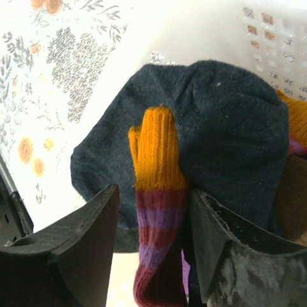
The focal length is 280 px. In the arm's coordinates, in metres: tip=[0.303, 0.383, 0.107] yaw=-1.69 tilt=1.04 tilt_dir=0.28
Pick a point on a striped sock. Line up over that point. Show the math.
Striped sock: pixel (158, 192)
Spot straight below the gripper: (221, 182)
Gap right in the image ≈ 0.016 m (measured in the arm's xy plane; from this camera angle, the point appears left of the landing spot)
Gap up in the image ≈ 0.001 m
Image right, in the arm's axes = (cos(yaw), sin(yaw)) = (cos(-1.69), sin(-1.69)) = (-0.119, -0.993)
Image up, in the arm's axes = (-sin(yaw), cos(yaw)) = (0.993, -0.119)
Move = gap right × image right + gap up × image up = 0.016 × (-0.119, -0.993) + 0.001 × (0.993, -0.119) = (-0.001, -0.016) m
New position = tip + move = (0.303, 0.383) + (-0.001, -0.016) = (0.302, 0.367) m
Distance to move = √((-0.001)² + (-0.016)²) = 0.016 m
Already lined up (within 0.02 m)? 0.016 < 0.02, so yes
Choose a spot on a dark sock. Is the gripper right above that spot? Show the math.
Dark sock: pixel (227, 134)
Spot straight below the gripper: (221, 182)
Gap right in the image ≈ 0.045 m
Gap up in the image ≈ 0.026 m
Image right, in the arm's axes = (cos(yaw), sin(yaw)) = (cos(-1.69), sin(-1.69)) = (-0.119, -0.993)
Image up, in the arm's axes = (-sin(yaw), cos(yaw)) = (0.993, -0.119)
Move = gap right × image right + gap up × image up = 0.045 × (-0.119, -0.993) + 0.026 × (0.993, -0.119) = (0.020, -0.048) m
New position = tip + move = (0.303, 0.383) + (0.020, -0.048) = (0.323, 0.335) m
Distance to move = √(0.020² + (-0.048)²) = 0.052 m
Lined up (within 0.02 m)? 0.052 ≥ 0.02, so no
